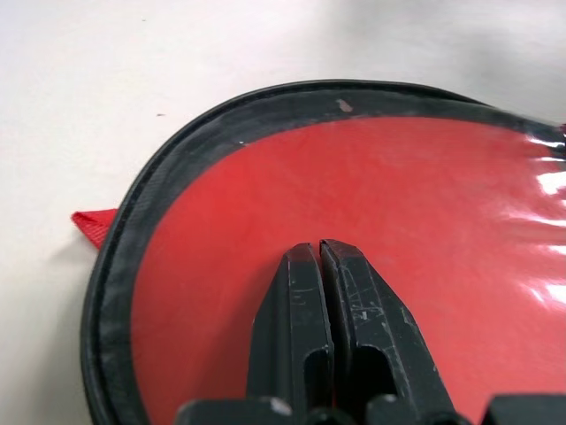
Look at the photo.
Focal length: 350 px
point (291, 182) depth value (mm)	122
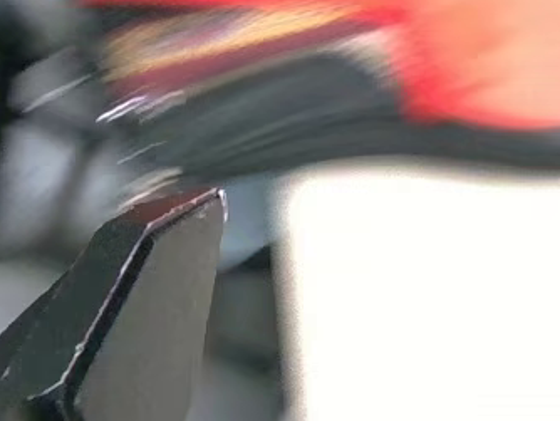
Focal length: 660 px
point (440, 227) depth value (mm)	235
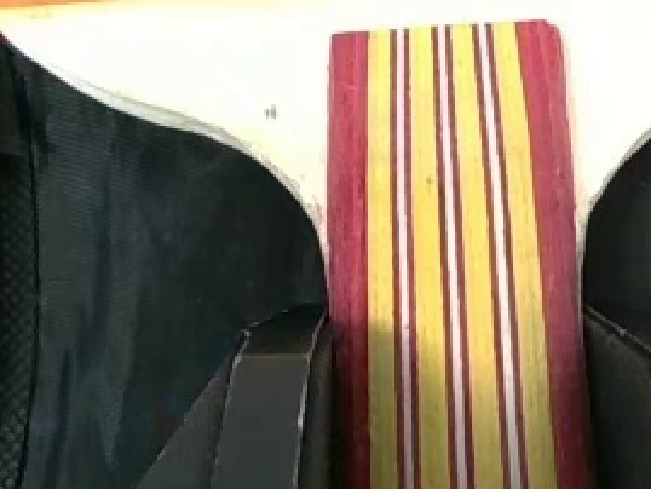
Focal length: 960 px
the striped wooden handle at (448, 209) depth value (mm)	94
